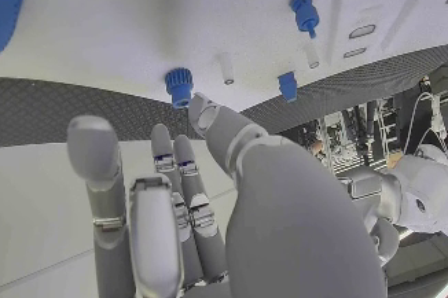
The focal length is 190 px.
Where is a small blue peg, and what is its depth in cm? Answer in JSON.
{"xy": [179, 85], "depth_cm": 13.7}
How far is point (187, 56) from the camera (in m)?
0.125
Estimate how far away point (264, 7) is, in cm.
9.6
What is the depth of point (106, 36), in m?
0.077
